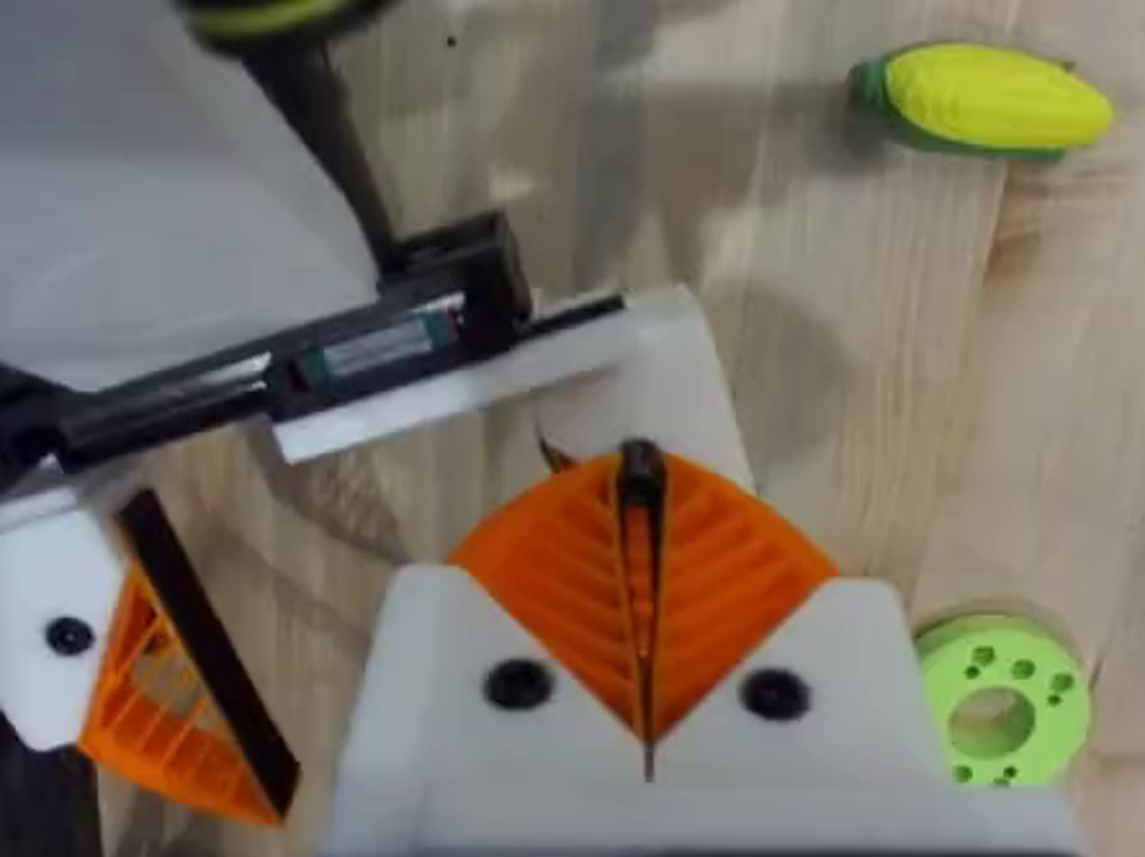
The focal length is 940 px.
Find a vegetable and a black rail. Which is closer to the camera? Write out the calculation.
Vegetable: pixel (986, 99), depth ≈ 31.3 cm
Black rail: pixel (382, 335), depth ≈ 17.0 cm
Comparison: 17.0 < 31.3
Closer to the camera: black rail
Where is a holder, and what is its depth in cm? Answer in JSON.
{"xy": [659, 374], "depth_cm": 18.9}
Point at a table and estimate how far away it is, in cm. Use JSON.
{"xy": [1128, 310], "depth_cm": 37.0}
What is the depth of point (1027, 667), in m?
0.404
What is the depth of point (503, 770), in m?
0.125
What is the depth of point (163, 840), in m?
0.445
